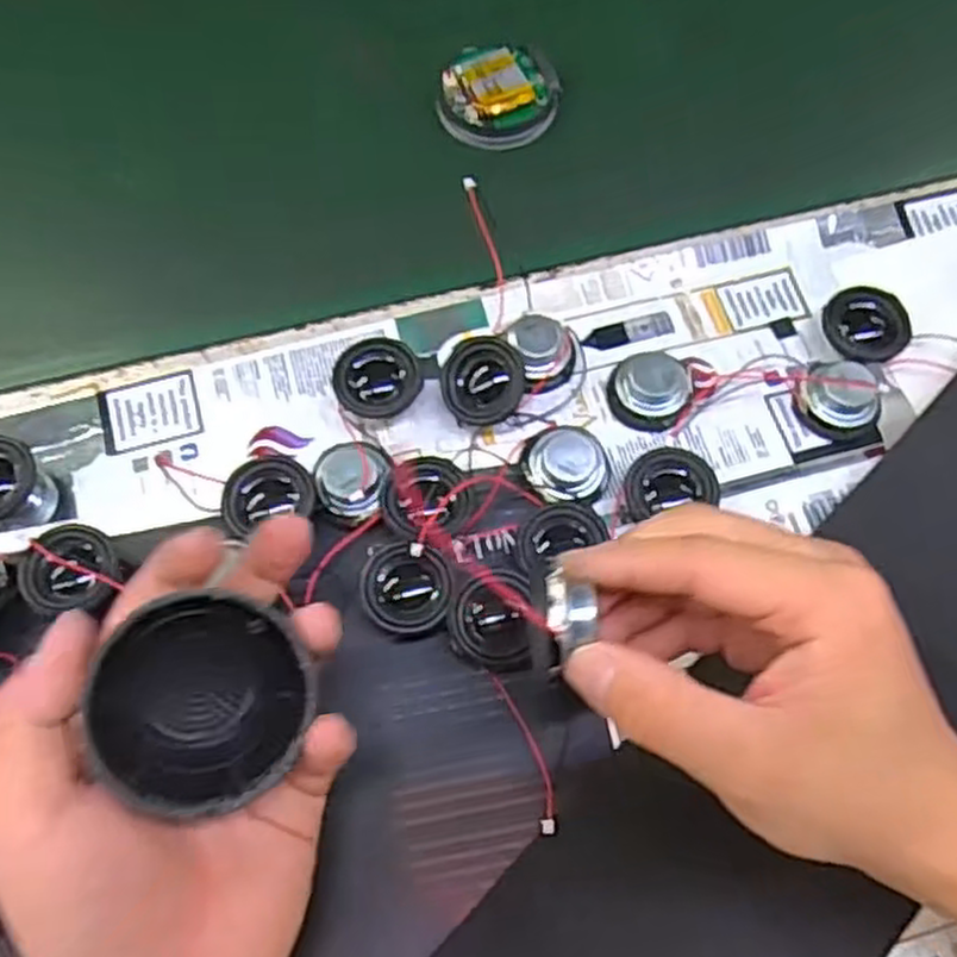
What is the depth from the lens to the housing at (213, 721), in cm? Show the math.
Opposite edges: (81, 706), (316, 706)
Real size across the line of sight ≈ 6.8 cm
Size in pixels = 316 - 81 = 235 px
Focal length ≈ 920 px
Depth = focal length × real size / size in pixels = 920 × 6.8 / 235 = 26.6 cm
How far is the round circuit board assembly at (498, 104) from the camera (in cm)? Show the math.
Opposite edges: (436, 98), (561, 98)
Real size across the line of sight ≈ 6.3 cm
Size in pixels = 561 - 436 = 125 px
Depth = focal length × real size / size in pixels = 920 × 6.3 / 125 = 46.4 cm
